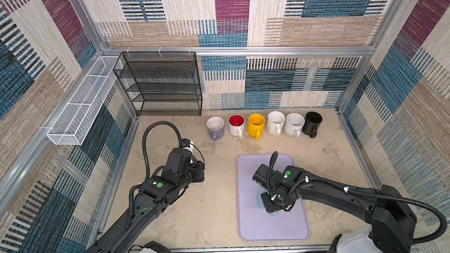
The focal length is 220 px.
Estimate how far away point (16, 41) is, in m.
0.581
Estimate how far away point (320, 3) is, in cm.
83.2
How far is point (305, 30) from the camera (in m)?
0.917
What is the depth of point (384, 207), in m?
0.501
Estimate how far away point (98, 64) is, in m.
0.909
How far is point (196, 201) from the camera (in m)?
0.913
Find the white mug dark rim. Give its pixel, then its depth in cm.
(236, 121), 110.9 cm
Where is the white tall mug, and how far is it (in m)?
(276, 118), 1.078 m
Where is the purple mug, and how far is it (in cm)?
(215, 124), 109.7 cm
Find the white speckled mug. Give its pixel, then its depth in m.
(295, 121), 1.111 m
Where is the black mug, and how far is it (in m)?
(313, 119), 1.070 m
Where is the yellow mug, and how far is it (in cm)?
(256, 121), 109.2 cm
